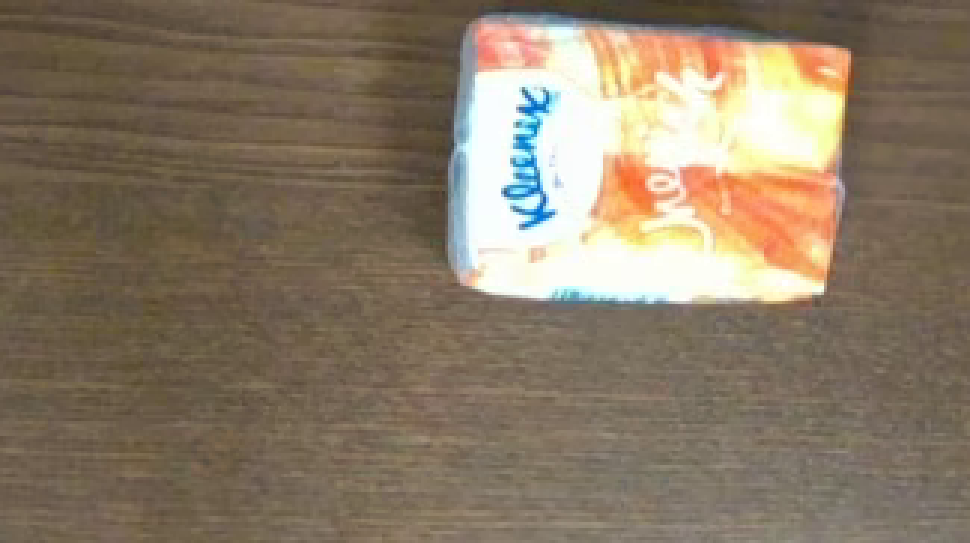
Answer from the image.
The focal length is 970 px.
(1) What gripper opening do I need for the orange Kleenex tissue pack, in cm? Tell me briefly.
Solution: Width-wise, the orange Kleenex tissue pack comes in at 5.2 cm.
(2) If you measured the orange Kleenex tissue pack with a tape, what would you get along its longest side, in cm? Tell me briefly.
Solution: The maximum extent of the orange Kleenex tissue pack is roughly 7.6 cm.
